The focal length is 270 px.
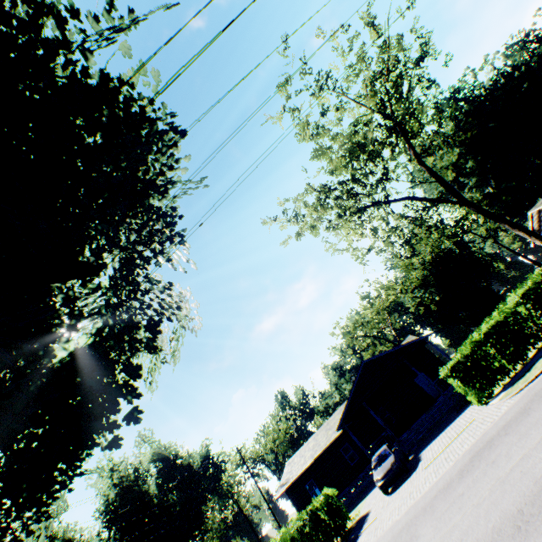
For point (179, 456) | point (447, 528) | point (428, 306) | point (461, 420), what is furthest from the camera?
point (179, 456)

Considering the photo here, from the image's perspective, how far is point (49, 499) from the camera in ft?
31.4

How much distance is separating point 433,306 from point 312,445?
1429 inches

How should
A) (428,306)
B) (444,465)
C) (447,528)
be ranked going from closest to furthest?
(447,528) < (444,465) < (428,306)

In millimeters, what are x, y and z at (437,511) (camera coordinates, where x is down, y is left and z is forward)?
(7067, -4881, 7949)

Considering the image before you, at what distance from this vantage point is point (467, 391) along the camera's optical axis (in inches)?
537

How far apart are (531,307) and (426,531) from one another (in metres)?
12.3

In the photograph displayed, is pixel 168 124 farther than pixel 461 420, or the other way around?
pixel 461 420

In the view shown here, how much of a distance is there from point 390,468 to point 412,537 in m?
8.45

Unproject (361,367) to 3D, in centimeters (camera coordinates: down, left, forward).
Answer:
(834, -783, 2352)

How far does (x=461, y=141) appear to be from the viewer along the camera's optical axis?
49750 mm

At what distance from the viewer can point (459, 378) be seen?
13.7 meters

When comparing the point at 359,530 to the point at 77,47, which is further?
the point at 359,530

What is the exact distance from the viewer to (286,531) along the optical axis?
585 inches

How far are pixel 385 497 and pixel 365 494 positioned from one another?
354 inches

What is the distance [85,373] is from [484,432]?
61.4 feet

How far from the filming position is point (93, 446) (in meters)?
11.2

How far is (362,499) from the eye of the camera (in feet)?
71.6

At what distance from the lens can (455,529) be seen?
251 inches

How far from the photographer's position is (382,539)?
996 cm

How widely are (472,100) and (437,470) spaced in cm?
6371

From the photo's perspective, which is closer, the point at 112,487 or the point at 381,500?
the point at 381,500

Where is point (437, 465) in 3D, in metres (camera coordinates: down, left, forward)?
(8.26, -7.08, 11.52)
